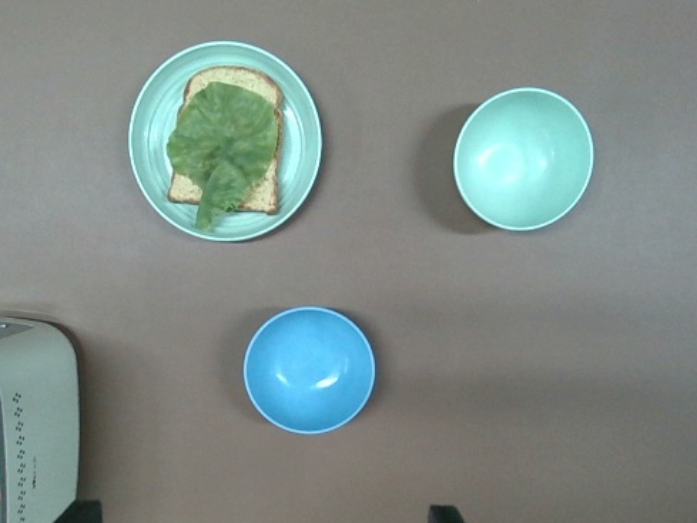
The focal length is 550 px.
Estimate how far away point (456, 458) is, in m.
0.637
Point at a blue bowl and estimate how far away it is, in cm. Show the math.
Position in the image: (310, 371)
Edge pixels: (243, 370), (375, 370)
Span in the image = 375 - 243 = 132 px
Real span: about 13.9 cm
Distance = focal length * real span / span in the image = 550 * 13.9 / 132 = 57.9 cm
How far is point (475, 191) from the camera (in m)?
0.571
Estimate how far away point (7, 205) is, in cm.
60.6
